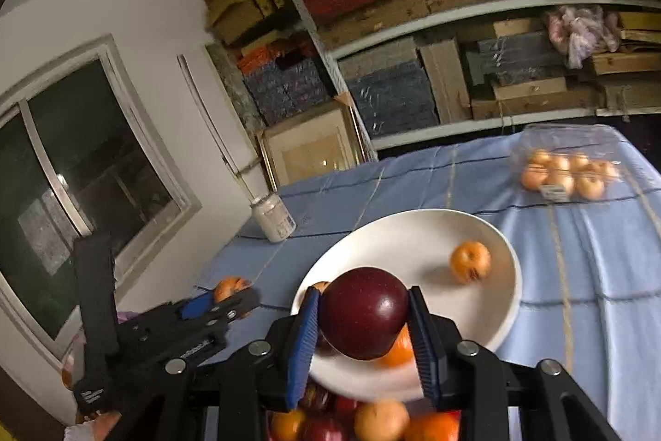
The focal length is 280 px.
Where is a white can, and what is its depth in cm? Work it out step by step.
Pixel: (270, 211)
Endpoints: (260, 197), (286, 237)
Size in pixels = √((286 - 260)² + (237 - 197)²) = 48 px
True size ≈ 9.5 cm
Distance from the camera = focal length · true size / size in pixels = 280 · 9.5 / 48 = 55.4 cm
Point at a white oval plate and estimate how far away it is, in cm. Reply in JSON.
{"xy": [411, 244], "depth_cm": 37.9}
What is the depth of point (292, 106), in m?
1.54
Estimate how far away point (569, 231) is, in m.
0.28
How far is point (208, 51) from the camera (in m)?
1.28
